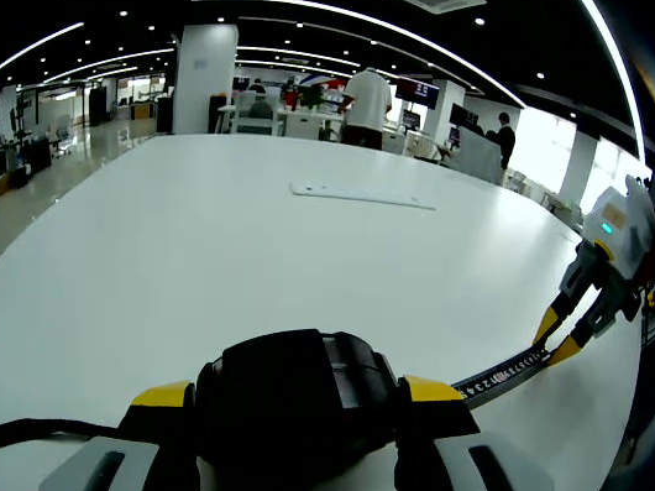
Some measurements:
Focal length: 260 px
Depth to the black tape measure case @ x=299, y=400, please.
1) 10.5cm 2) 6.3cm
2) 6.3cm

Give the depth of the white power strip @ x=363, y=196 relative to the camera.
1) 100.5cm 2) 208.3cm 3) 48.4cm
3) 48.4cm

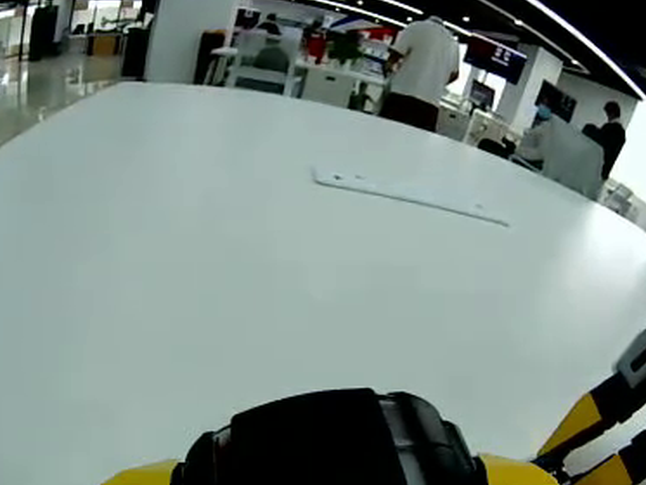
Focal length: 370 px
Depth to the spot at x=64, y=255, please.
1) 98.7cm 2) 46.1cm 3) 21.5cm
3) 21.5cm

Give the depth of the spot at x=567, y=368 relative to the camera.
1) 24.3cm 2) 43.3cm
1) 24.3cm

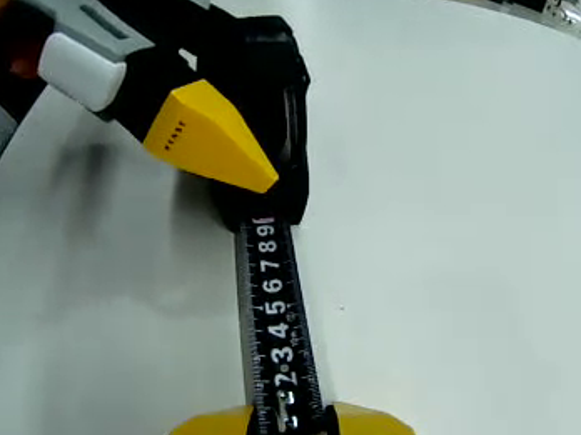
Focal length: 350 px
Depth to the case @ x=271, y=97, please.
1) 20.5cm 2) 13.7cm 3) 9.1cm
2) 13.7cm

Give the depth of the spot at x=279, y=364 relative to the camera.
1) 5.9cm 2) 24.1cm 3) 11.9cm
3) 11.9cm

